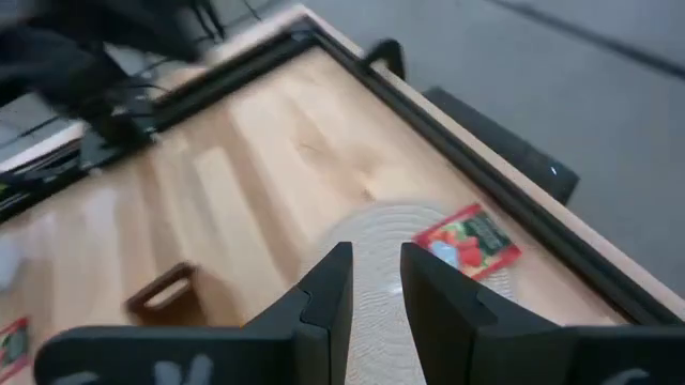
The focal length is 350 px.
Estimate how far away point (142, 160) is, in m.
0.54
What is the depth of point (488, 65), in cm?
170.0
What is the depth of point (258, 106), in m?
0.55
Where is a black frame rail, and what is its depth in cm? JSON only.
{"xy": [303, 36], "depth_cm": 59.3}
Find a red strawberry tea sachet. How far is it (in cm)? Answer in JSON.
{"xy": [467, 241], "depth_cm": 32.2}
